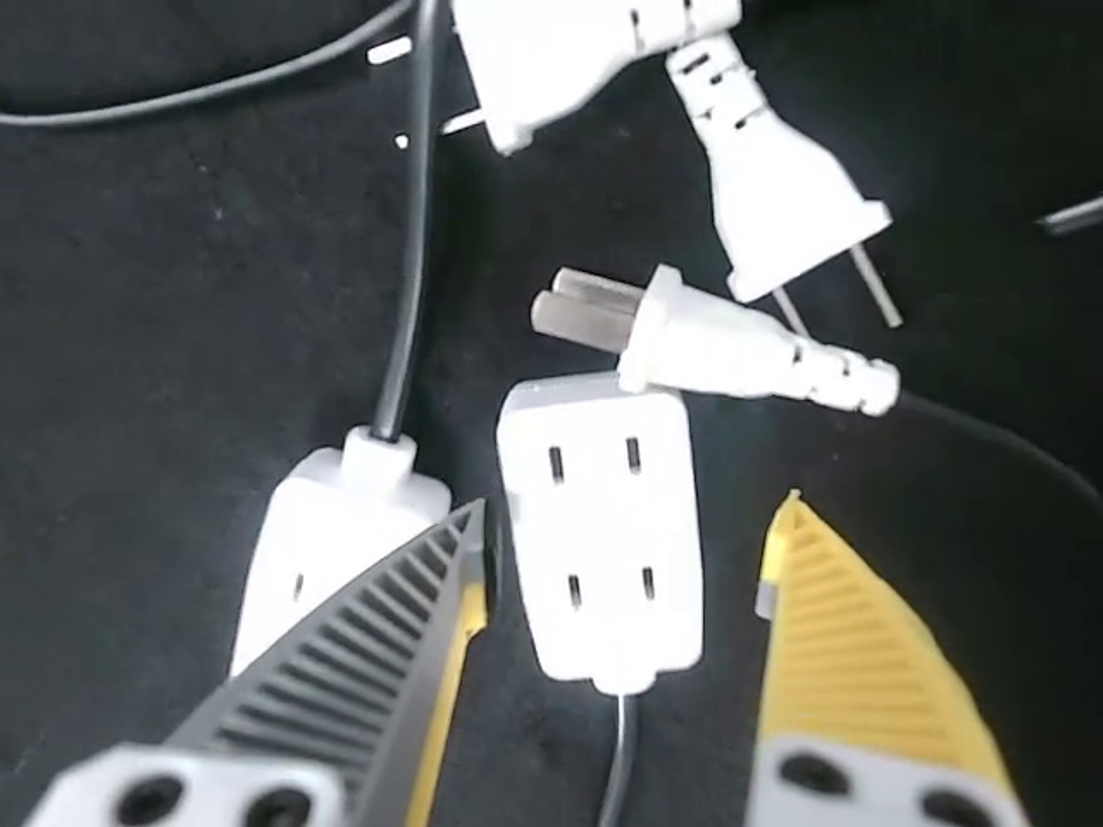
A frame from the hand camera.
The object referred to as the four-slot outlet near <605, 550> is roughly 5.5cm long.
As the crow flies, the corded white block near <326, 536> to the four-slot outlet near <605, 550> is 4.6cm.
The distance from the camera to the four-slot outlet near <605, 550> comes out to 12.5cm.
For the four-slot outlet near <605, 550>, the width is 2.9cm.
